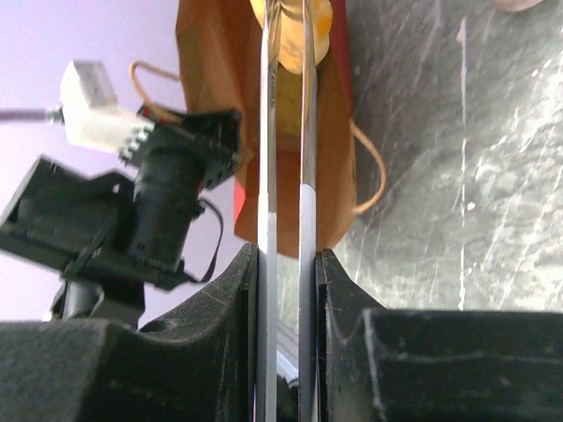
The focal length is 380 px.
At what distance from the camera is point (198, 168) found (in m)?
0.35

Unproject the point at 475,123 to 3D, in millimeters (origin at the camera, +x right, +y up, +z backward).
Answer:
(177, 80, -334)

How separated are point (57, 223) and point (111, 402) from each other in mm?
266

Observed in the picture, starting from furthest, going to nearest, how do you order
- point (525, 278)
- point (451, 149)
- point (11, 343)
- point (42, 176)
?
1. point (451, 149)
2. point (525, 278)
3. point (42, 176)
4. point (11, 343)

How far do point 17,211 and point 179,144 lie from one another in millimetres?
128

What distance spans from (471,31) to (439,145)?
0.353 ft

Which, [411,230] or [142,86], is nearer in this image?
[411,230]

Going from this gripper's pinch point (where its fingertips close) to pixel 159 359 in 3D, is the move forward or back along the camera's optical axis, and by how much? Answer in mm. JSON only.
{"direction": "back", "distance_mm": 101}

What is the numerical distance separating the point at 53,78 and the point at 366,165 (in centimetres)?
55.9

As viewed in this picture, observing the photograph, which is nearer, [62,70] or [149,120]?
[149,120]

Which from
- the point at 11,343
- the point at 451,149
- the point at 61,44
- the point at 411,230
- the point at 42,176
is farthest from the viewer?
the point at 61,44

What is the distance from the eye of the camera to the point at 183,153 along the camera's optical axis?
0.35 metres

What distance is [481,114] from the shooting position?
1.077 feet

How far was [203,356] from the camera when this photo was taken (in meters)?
0.07

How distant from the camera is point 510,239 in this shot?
305 mm

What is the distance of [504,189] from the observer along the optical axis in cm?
30.9

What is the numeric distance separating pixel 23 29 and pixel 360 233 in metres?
0.65

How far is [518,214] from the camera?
0.976 feet

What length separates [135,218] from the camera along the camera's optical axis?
31.3cm

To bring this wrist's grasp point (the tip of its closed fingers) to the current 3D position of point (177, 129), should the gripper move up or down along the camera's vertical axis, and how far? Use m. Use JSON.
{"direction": "up", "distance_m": 0.089}

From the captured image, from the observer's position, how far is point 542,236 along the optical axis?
280 millimetres

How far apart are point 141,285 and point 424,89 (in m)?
0.34

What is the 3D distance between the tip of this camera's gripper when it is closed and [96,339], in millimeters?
111

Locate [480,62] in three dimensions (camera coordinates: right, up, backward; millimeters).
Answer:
(178, 133, -327)

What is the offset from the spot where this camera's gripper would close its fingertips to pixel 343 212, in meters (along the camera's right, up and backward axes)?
(0.068, 0.016, -0.294)

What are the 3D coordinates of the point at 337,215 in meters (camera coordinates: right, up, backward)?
(0.066, -0.006, -0.442)
